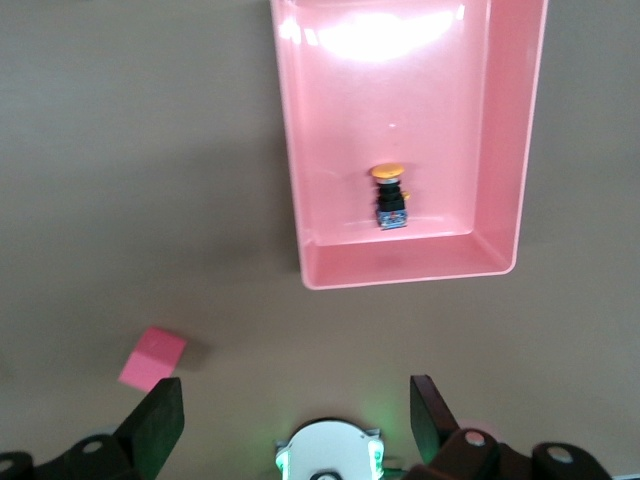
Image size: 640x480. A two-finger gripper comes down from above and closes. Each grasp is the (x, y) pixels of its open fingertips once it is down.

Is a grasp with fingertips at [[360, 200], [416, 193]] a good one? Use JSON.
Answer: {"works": true}

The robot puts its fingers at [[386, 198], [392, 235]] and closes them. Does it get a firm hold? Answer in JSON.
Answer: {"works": false, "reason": "finger_hits_object"}

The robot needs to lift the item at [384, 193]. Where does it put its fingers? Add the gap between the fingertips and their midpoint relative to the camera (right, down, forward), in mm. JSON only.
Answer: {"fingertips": [[368, 198], [409, 192]], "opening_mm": 54, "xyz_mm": [85, -59, 497]}

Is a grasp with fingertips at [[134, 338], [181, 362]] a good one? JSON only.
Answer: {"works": true}

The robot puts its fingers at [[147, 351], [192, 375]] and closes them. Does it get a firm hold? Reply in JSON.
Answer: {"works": false, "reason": "finger_hits_object"}

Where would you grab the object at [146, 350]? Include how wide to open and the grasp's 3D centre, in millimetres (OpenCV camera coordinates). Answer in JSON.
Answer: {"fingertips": [[132, 333], [163, 374]], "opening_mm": 80, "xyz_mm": [-253, 165, 560]}

